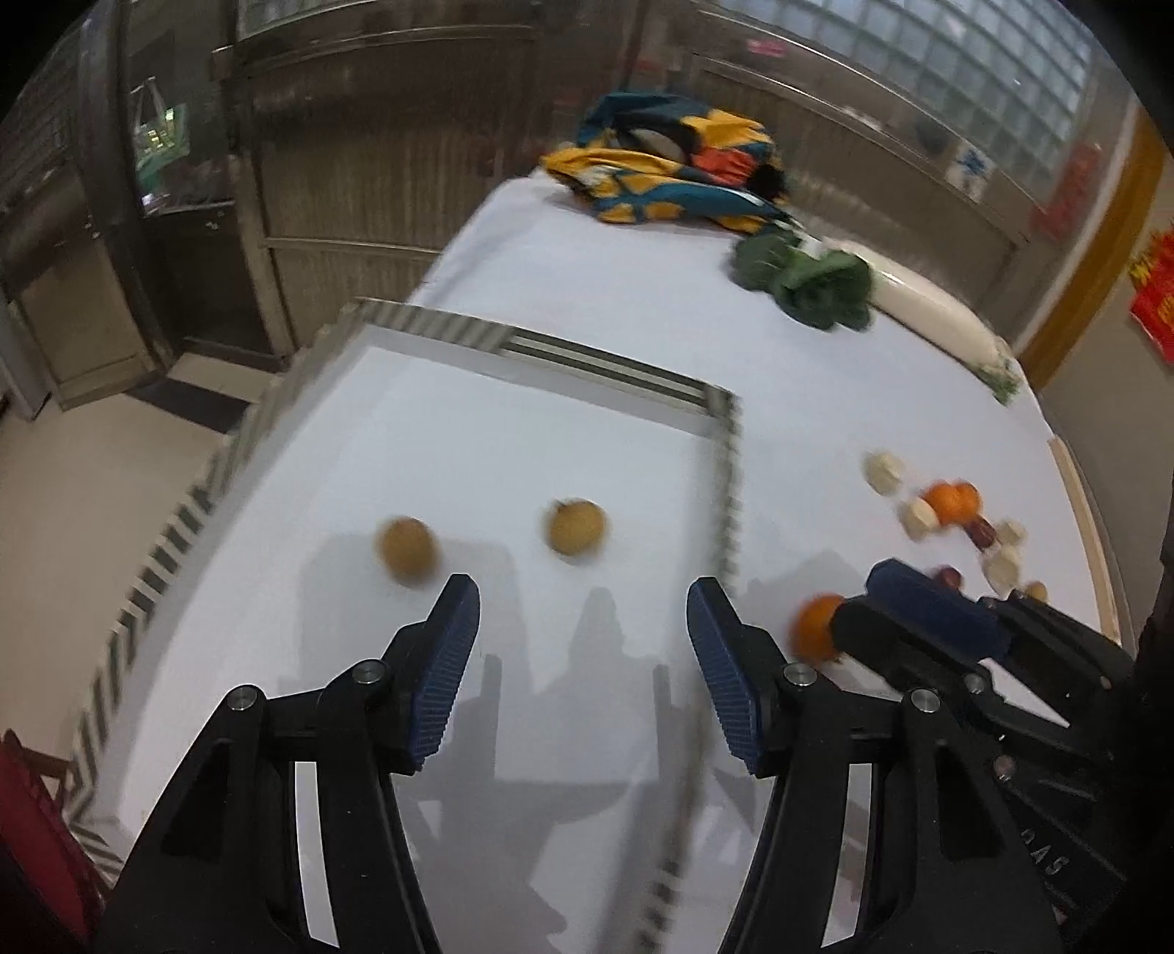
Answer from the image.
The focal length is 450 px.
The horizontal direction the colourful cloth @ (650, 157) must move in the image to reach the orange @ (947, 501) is right.
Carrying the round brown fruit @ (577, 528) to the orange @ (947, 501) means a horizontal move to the right in the frame.
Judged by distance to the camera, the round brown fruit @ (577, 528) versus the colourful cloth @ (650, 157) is closer.
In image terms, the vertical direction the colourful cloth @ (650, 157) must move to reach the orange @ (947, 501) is down.
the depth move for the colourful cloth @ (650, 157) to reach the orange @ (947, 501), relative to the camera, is closer
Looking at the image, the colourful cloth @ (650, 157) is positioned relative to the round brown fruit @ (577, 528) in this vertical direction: up.
